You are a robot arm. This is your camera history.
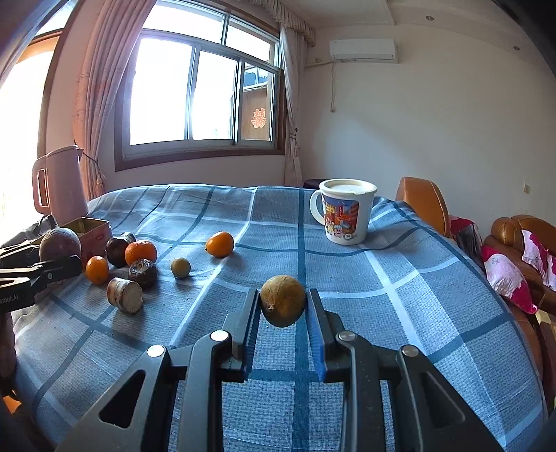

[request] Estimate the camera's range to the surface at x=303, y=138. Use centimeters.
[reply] 245.6
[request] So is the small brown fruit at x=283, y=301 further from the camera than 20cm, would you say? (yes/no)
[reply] no
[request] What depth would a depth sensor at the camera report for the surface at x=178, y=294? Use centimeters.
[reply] 21.3
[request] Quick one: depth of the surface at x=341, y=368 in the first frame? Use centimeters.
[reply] 6.2
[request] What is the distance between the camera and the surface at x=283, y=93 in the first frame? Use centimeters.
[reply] 203.2
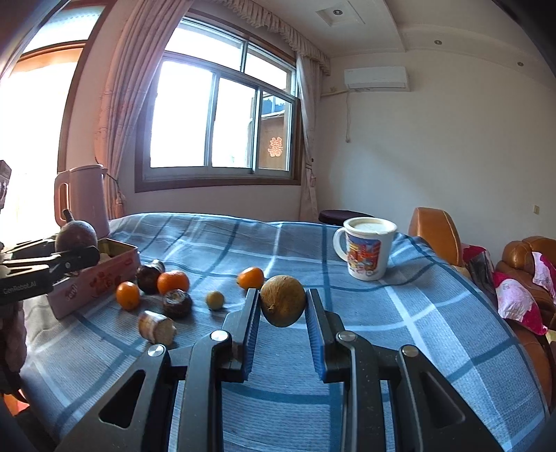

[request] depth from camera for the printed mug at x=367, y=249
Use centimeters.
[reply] 33.7
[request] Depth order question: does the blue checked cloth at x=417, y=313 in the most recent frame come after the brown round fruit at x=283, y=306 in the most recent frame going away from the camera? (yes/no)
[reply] yes
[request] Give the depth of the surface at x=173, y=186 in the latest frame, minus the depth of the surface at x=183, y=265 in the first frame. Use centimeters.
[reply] 107.0
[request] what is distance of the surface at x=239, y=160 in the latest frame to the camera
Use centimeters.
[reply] 186.6
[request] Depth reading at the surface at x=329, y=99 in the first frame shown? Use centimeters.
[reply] 210.5
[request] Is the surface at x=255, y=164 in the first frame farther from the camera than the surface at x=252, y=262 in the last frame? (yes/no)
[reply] yes
